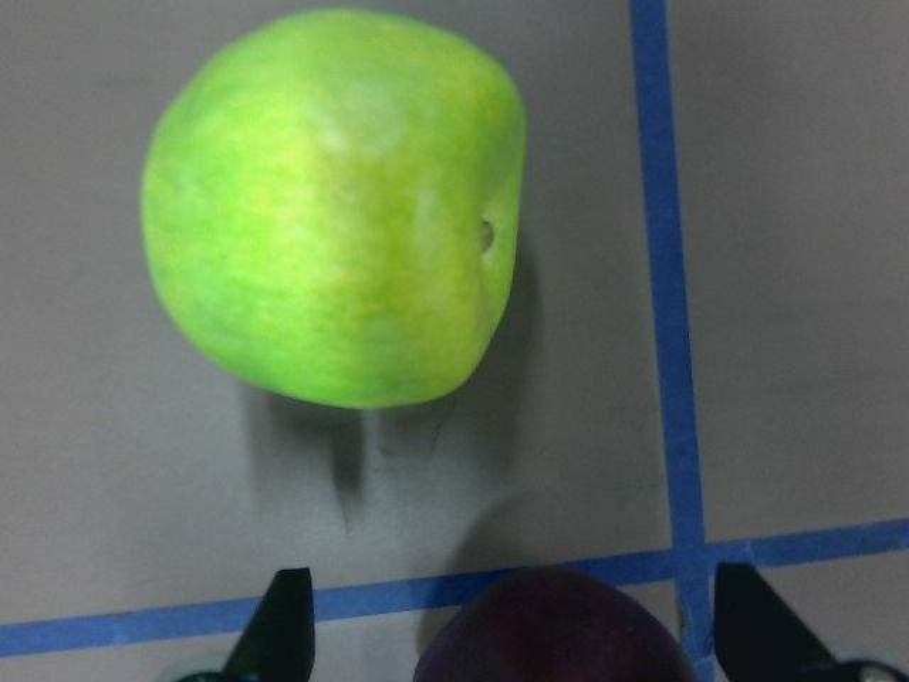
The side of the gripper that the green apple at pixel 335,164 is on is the left.
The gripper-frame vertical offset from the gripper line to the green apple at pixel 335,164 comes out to 0.091 meters up.
